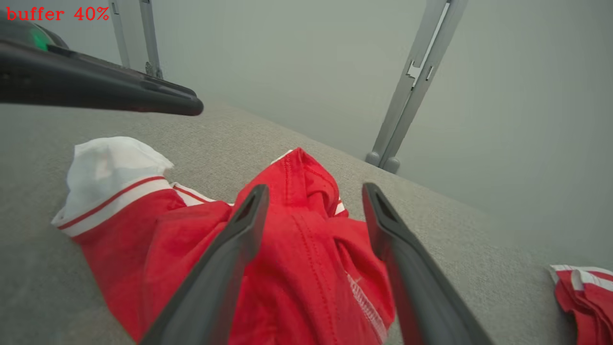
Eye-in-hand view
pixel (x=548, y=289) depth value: 24.0 centimetres
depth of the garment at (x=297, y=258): 12.3 centimetres
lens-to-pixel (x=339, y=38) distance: 59.8 centimetres
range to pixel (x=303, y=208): 17.9 centimetres
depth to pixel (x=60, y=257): 18.1 centimetres
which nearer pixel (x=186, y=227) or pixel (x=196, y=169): pixel (x=186, y=227)
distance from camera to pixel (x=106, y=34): 78.4 centimetres
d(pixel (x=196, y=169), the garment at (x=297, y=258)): 20.9 centimetres
